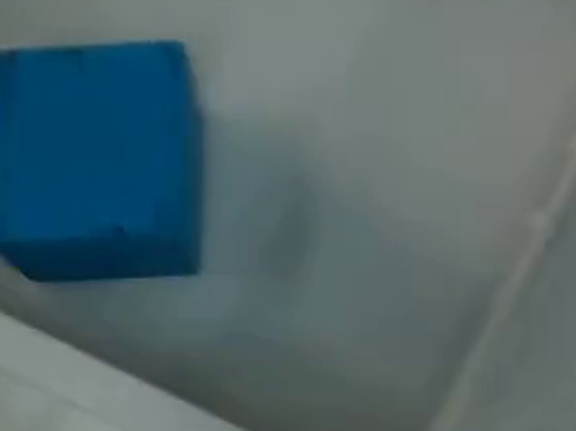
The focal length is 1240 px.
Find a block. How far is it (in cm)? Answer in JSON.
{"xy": [94, 161], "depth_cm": 31.7}
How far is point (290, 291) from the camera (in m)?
0.372
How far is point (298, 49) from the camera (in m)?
0.392
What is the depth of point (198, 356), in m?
0.368
